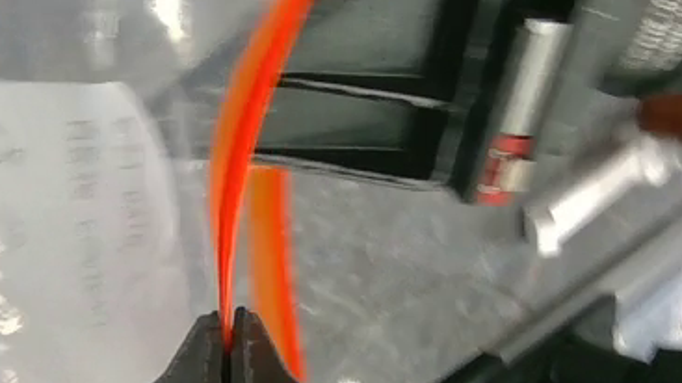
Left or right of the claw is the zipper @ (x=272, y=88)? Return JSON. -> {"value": "right"}
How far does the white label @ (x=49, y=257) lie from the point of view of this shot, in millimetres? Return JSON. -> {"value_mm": 300}
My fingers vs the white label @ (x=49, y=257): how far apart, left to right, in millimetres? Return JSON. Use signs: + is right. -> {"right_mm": -75}
